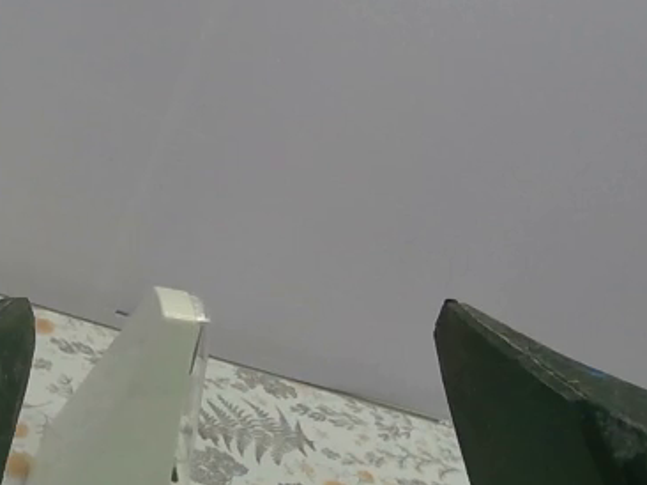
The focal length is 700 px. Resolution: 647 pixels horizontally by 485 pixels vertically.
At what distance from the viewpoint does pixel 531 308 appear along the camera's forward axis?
0.93m

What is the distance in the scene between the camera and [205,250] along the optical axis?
78.4 cm

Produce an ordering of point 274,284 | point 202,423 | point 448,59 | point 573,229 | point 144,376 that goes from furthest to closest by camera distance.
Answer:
point 573,229 → point 274,284 → point 448,59 → point 202,423 → point 144,376

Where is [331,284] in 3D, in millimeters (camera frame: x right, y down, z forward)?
(8, 50, 843)

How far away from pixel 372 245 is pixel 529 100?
9.37 inches

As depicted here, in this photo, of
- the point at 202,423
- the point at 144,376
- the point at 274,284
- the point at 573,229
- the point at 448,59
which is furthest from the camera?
the point at 573,229

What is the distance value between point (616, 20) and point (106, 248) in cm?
60.8

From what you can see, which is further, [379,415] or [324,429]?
[379,415]

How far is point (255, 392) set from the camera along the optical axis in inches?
31.01

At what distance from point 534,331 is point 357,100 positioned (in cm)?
41.2

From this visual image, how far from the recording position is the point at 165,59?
0.68 m

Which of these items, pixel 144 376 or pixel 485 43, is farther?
pixel 485 43

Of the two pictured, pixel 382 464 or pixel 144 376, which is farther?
pixel 382 464

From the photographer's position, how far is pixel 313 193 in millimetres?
786

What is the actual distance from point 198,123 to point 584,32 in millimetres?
427

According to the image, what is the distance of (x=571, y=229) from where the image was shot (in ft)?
2.92

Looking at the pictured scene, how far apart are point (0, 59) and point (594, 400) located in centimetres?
68.0

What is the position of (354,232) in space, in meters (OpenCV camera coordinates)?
(0.034, -0.011, 0.820)

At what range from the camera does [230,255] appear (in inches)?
31.27

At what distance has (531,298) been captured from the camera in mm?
924

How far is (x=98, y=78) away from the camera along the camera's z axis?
26.54 inches

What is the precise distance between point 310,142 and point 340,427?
32.6cm

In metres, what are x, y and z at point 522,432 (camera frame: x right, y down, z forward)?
(0.030, 0.029, 0.110)
